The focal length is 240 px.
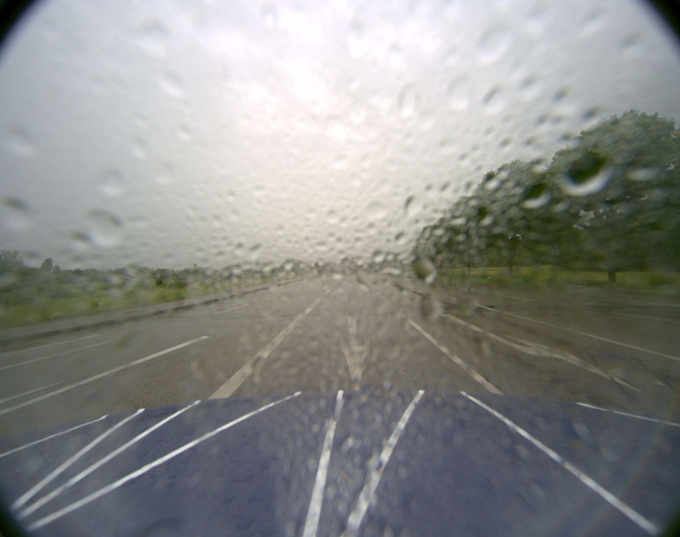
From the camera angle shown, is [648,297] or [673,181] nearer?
[648,297]

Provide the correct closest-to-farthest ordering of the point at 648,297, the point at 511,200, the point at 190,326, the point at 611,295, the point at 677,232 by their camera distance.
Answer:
the point at 190,326 < the point at 648,297 < the point at 611,295 < the point at 511,200 < the point at 677,232

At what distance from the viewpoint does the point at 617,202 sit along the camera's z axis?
1429cm

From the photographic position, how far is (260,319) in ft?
28.7

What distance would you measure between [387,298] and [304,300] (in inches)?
183

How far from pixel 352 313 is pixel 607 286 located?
57.3 ft

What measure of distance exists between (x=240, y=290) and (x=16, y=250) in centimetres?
3059

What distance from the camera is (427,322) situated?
286 inches

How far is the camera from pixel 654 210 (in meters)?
13.8

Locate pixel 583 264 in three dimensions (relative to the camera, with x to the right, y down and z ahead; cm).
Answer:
(4891, -141, 4831)

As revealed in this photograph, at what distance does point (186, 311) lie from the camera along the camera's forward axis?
12.1m

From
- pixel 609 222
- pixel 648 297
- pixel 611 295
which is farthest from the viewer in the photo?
pixel 609 222

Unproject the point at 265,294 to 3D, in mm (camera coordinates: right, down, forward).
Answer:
(-5935, 1816, 18611)

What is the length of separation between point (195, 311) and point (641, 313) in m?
17.3

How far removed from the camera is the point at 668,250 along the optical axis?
35.4 metres

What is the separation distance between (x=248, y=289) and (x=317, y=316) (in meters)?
15.4

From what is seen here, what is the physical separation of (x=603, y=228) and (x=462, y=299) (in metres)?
13.4

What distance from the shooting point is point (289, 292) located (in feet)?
62.3

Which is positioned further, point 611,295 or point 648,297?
point 611,295

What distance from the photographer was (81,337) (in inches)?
298

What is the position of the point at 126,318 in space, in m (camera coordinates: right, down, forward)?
(-8.80, 1.93, 9.77)

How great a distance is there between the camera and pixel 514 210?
2205 cm

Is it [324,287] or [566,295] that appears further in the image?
[324,287]
